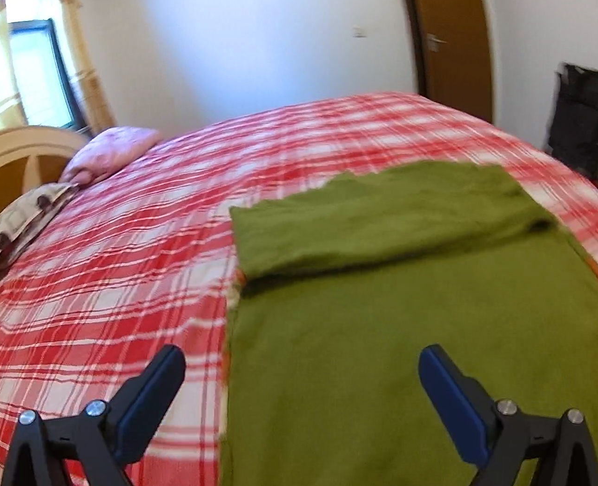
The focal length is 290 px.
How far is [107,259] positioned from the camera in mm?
416

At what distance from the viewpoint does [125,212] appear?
1.921 ft

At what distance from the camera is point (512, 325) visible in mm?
182

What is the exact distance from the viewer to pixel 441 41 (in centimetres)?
169.6

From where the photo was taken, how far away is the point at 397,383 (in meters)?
0.17

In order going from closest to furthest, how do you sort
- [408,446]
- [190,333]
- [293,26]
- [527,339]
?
[408,446]
[527,339]
[190,333]
[293,26]

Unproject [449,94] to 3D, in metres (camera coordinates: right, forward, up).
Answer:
(1.287, 1.974, 1.317)

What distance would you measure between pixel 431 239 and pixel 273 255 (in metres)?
0.16

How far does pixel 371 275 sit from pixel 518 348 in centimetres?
15.3

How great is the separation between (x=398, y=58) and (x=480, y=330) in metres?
2.48

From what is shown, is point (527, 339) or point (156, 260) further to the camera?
point (156, 260)

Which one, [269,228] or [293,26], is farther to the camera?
[293,26]

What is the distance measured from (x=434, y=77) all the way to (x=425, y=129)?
185.0 centimetres

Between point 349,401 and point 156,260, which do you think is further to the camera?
point 156,260

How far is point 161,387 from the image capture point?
0.08 meters

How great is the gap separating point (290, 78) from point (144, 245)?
6.788ft

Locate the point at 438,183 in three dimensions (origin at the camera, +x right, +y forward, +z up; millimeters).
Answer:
(204, 378, 91)

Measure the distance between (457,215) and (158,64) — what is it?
2.47m

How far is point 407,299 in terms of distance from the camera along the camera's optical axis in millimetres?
230

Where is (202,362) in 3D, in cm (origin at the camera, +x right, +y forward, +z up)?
(-8.2, 21.6, -10.0)

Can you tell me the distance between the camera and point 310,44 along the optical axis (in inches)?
73.38

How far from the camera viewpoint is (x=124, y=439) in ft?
0.17

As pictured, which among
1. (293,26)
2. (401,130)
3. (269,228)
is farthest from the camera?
(293,26)
